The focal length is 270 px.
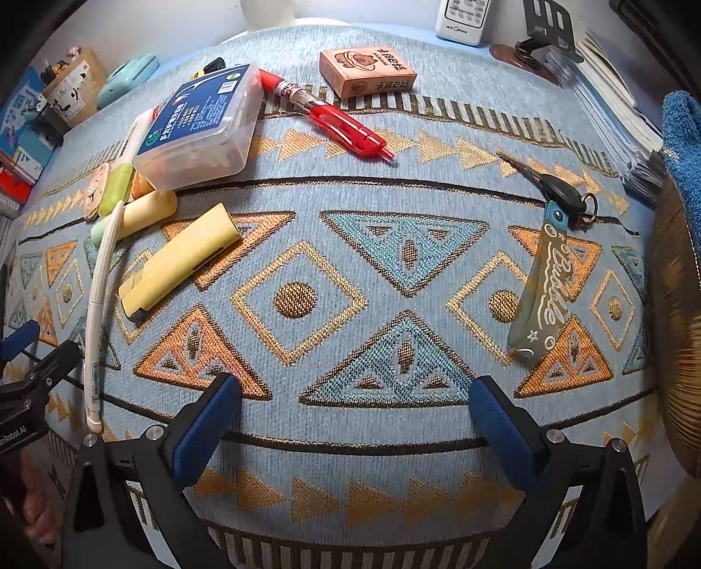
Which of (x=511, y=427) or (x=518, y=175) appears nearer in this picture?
(x=511, y=427)

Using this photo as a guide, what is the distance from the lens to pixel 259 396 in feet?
0.356

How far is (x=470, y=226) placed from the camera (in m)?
0.126

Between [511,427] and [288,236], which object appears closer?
[511,427]

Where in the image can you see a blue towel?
(680,145)

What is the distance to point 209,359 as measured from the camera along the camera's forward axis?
4.40 inches

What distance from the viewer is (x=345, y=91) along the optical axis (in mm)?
133

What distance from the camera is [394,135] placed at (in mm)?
137

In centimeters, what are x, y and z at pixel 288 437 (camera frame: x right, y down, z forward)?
(-3.0, 6.1, 10.5)

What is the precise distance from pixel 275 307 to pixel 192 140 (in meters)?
0.087

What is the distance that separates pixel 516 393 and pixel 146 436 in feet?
0.503

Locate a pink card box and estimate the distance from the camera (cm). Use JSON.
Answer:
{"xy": [366, 72], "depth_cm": 12.5}

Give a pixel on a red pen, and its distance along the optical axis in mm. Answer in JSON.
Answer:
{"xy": [325, 119], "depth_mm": 129}

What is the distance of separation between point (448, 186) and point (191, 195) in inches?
5.83

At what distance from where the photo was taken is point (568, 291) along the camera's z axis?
119mm

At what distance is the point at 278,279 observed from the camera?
0.120m

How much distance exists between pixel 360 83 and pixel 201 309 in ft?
0.530

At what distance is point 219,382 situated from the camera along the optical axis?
0.319 feet

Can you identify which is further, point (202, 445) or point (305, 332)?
point (305, 332)

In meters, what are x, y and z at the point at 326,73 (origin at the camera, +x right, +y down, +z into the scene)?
(-0.020, -0.153, 0.135)
